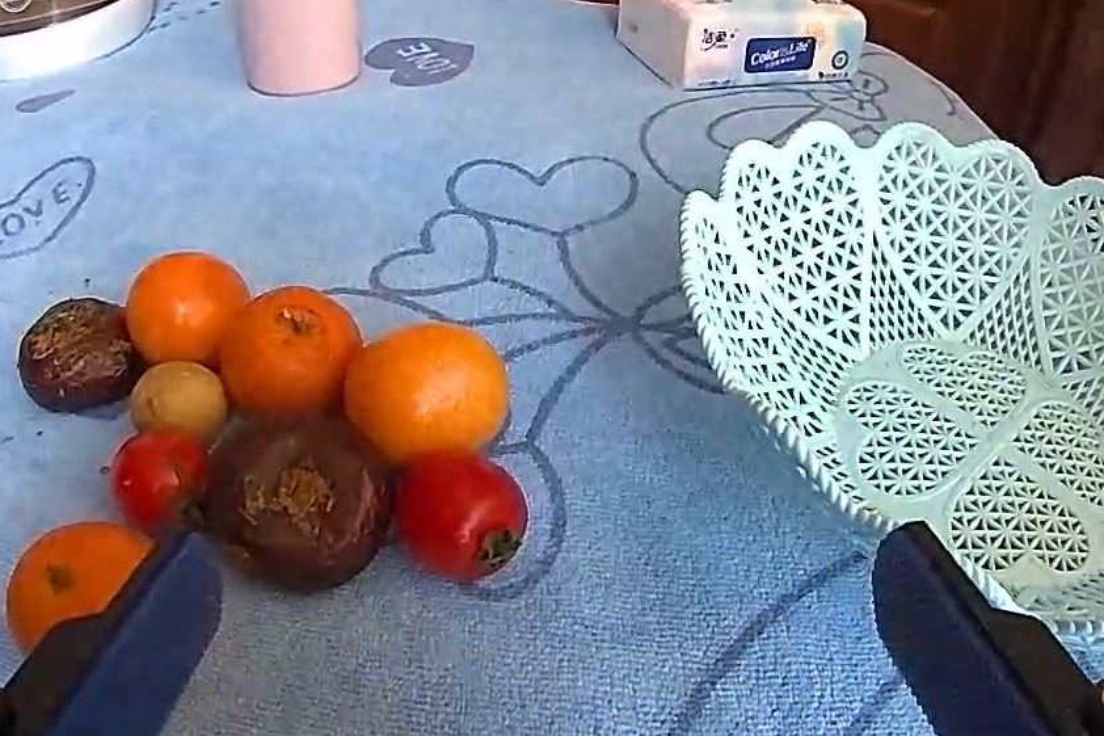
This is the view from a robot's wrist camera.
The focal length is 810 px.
Hey, how wide's the tomato seen at [456, 503]?
1) 53 millimeters
2) 95 millimeters
3) 30 millimeters
=> 3)
I'm wondering how far the tomato seen at [456, 503] is from the mint lattice basket seen at [1010, 361].
1) 203 millimeters
2) 356 millimeters
3) 115 millimeters
=> 1)
What's the distance to the tissue pack seen at [733, 5] from the camera position?
1) 722 millimeters
2) 416 millimeters
3) 240 millimeters
=> 2)
